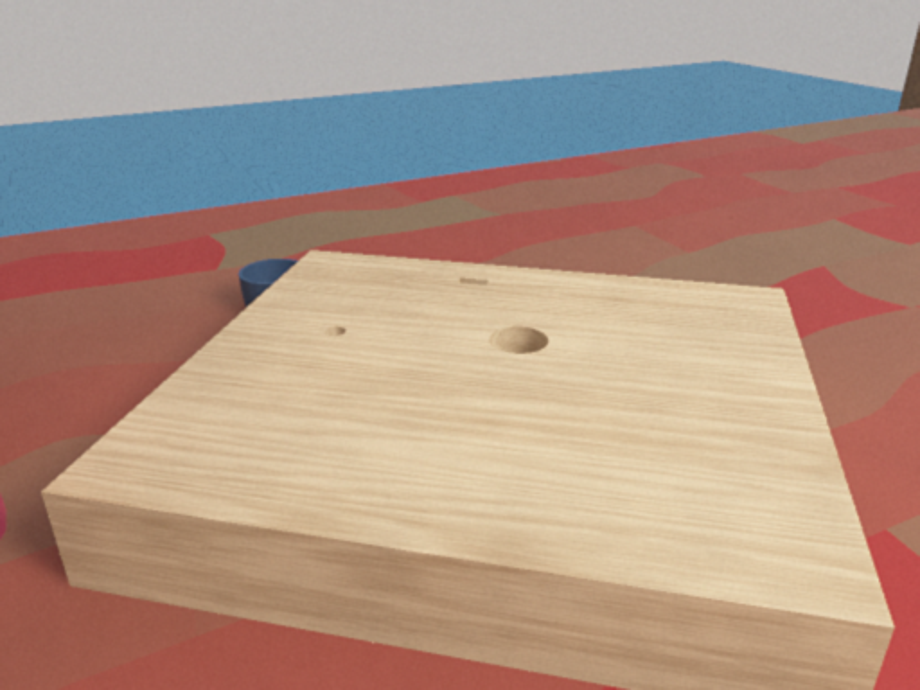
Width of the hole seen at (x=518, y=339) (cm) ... 2
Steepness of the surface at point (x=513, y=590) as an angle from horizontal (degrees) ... 90
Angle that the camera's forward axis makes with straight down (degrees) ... 63
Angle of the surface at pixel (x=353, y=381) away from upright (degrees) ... 90
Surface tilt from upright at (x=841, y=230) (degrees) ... 90
